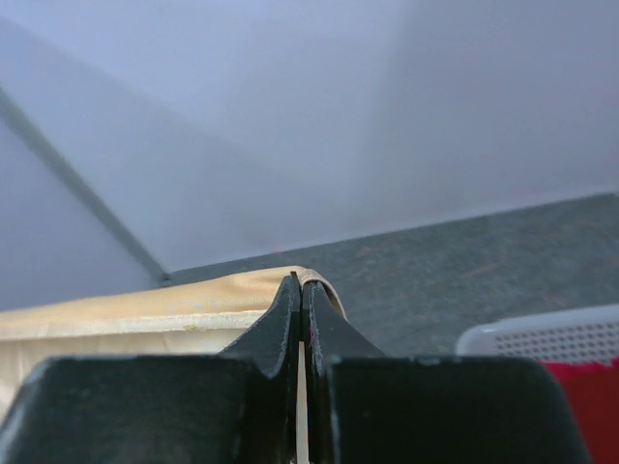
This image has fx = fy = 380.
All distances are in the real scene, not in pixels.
[request] How far does pixel [197, 215] sit from pixel [134, 150]?
[reply] Straight line: 219 mm.
[request] How far away does pixel [197, 215] sit from the point where this was shot?
[reply] It's about 999 mm away.
[request] Work out how far pixel [134, 150] is from the camera's viewpoint.
[reply] It's about 894 mm away.
[request] What's the z-distance of pixel [388, 266] from the camera?
[reply] Its depth is about 799 mm.
[request] Order pixel [163, 204] and pixel [612, 246] by distance to the camera: which is closest?
[reply] Pixel [612, 246] is nearer.
[request] Depth-wise, pixel [221, 36] or pixel [234, 187]: which comes first?
[reply] Going with pixel [221, 36].
